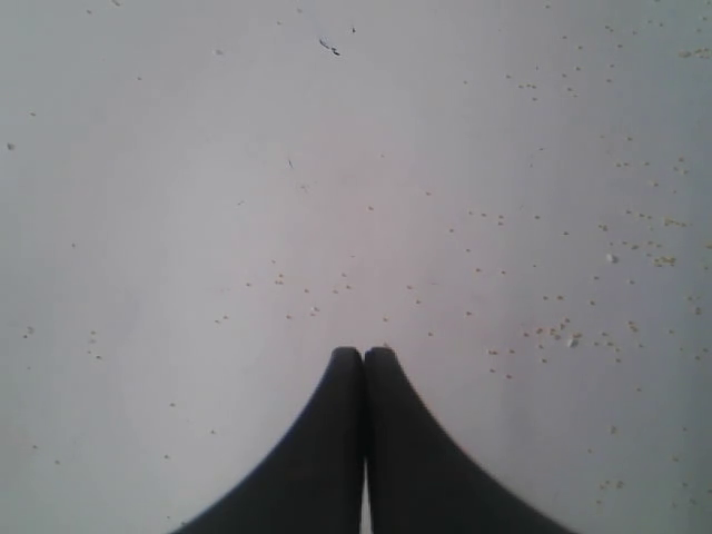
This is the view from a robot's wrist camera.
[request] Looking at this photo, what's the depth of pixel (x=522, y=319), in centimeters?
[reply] 29 centimeters
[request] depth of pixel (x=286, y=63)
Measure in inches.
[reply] 12 inches
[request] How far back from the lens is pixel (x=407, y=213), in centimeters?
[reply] 30 centimeters
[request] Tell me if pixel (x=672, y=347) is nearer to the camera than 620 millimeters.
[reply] yes
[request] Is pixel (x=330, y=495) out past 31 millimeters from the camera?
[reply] yes
